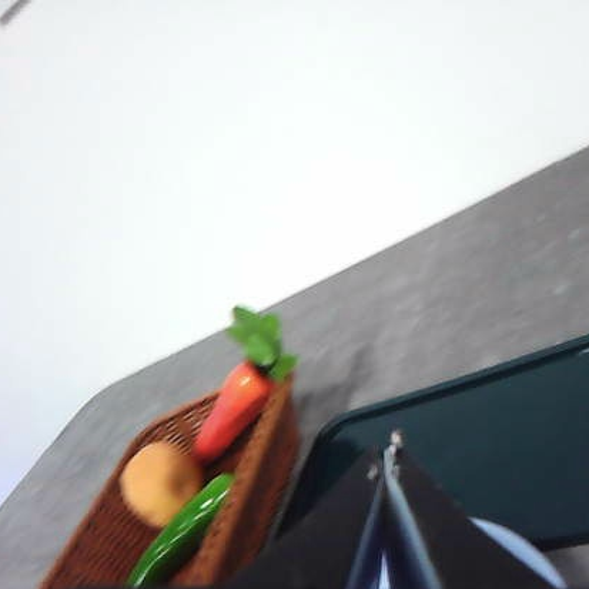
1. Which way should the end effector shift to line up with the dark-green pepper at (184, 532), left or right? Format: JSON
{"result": "left"}
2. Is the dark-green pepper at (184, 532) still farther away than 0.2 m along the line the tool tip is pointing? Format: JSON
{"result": true}
